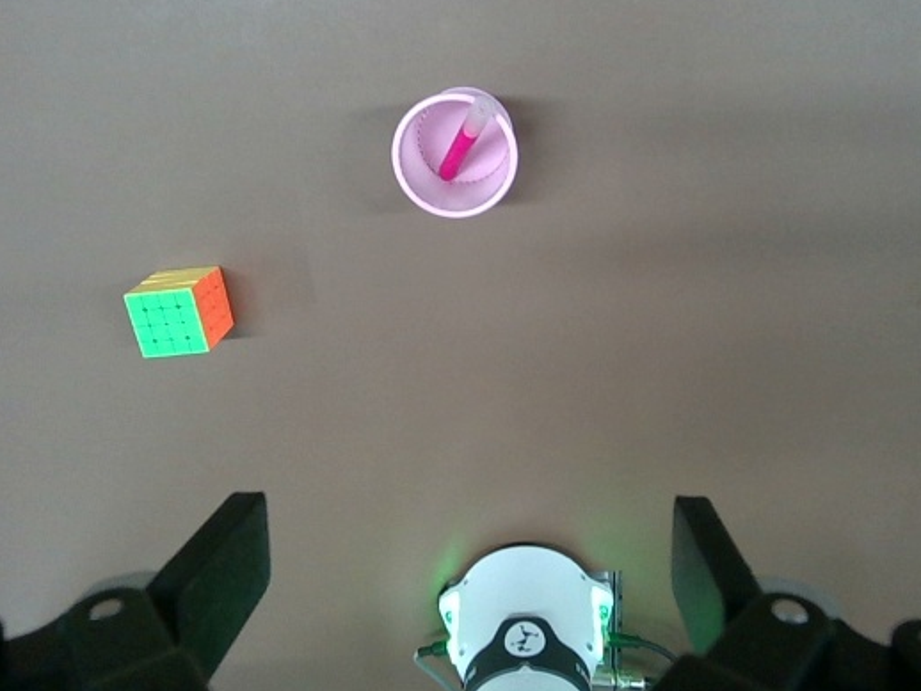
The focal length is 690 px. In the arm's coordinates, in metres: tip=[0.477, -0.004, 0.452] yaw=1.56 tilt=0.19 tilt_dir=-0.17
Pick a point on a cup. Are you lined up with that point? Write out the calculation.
Cup: pixel (416, 180)
Where the gripper would land: (517, 207)
Error right in the picture ≈ -0.076 m
Error up in the picture ≈ 0.034 m
Picture right, in the arm's axes = (cos(yaw), sin(yaw)) = (cos(1.56), sin(1.56)) = (0.011, 1.000)
Picture up, in the arm's axes = (-sin(yaw), cos(yaw)) = (-1.000, 0.011)
Move = error right × picture right + error up × picture up = -0.076 × (0.011, 1.000) + 0.034 × (-1.000, 0.011) = (-0.035, -0.076) m
Goal = tip + move = (0.477, -0.004) + (-0.035, -0.076) = (0.442, -0.080) m
Length of the move = √((-0.035)² + (-0.076)²) = 0.084 m
Lined up (within 0.02 m)? 0.084 ≥ 0.02, so no
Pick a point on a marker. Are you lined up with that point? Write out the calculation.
Marker: pixel (459, 144)
Where the gripper would land: (517, 207)
Error right in the picture ≈ -0.042 m
Error up in the picture ≈ 0.061 m
Picture right, in the arm's axes = (cos(yaw), sin(yaw)) = (cos(1.56), sin(1.56)) = (0.011, 1.000)
Picture up, in the arm's axes = (-sin(yaw), cos(yaw)) = (-1.000, 0.011)
Move = error right × picture right + error up × picture up = -0.042 × (0.011, 1.000) + 0.061 × (-1.000, 0.011) = (-0.061, -0.041) m
Goal = tip + move = (0.477, -0.004) + (-0.061, -0.041) = (0.416, -0.045) m
Length of the move = √((-0.061)² + (-0.041)²) = 0.073 m
Lined up (within 0.02 m)? 0.073 ≥ 0.02, so no
